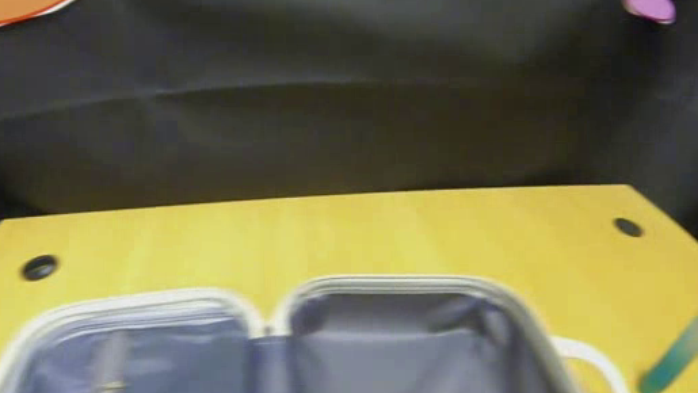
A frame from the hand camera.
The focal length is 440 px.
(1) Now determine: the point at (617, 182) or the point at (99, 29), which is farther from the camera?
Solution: point at (617, 182)
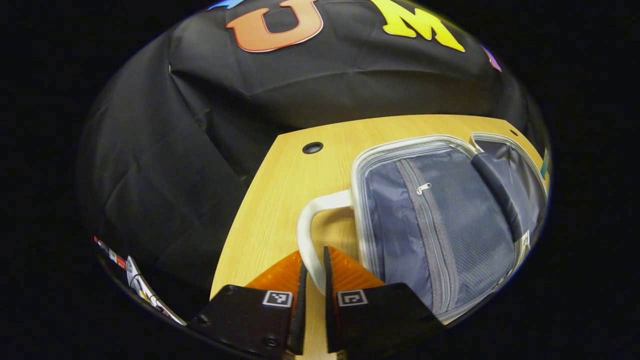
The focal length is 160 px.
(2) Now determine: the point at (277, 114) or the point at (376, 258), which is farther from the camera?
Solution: point at (277, 114)
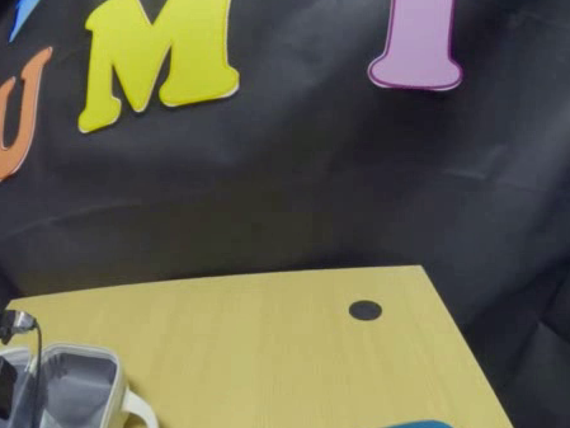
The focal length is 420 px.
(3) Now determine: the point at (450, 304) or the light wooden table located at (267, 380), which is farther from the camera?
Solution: point at (450, 304)
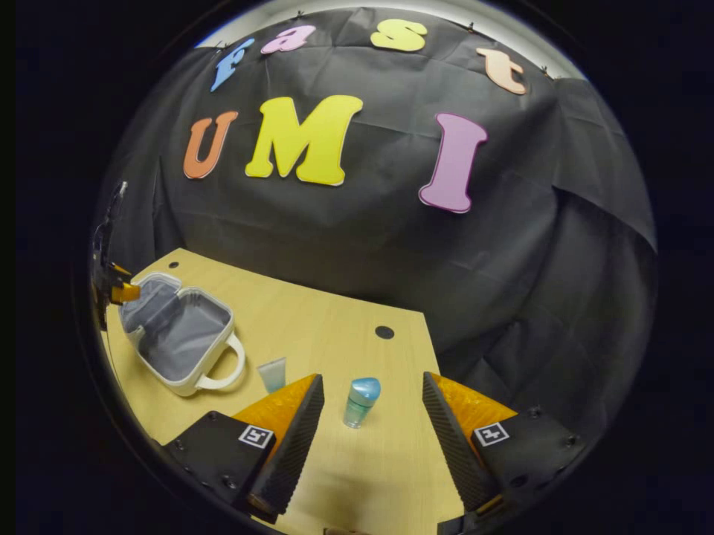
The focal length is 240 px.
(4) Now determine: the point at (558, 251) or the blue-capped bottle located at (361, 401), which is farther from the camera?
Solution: point at (558, 251)
